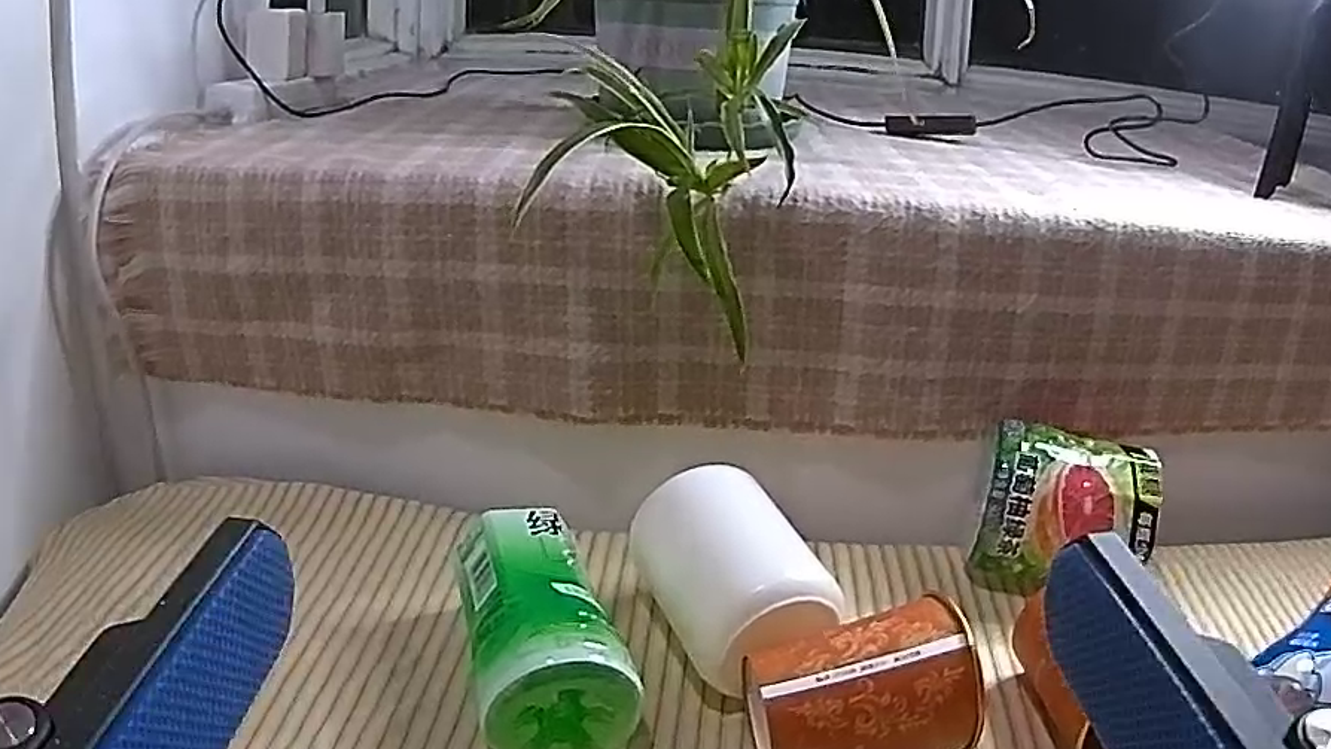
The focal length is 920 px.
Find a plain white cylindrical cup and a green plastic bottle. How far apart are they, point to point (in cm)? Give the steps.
Plain white cylindrical cup: at (734, 579), depth ≈ 35.9 cm
Green plastic bottle: at (553, 667), depth ≈ 30.9 cm
Offset in the image plane ≈ 7.1 cm
Depth offset = 35.9 − 30.9 = 5.0 cm
Distance = √(offset in the image plane² + depth offset²) = √(7.1² + 5.0²) = 8.7 cm
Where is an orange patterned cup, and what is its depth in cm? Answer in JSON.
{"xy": [883, 687], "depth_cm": 31.0}
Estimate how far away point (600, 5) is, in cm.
57.8
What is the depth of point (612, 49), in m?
0.57
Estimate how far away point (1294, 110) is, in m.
0.53
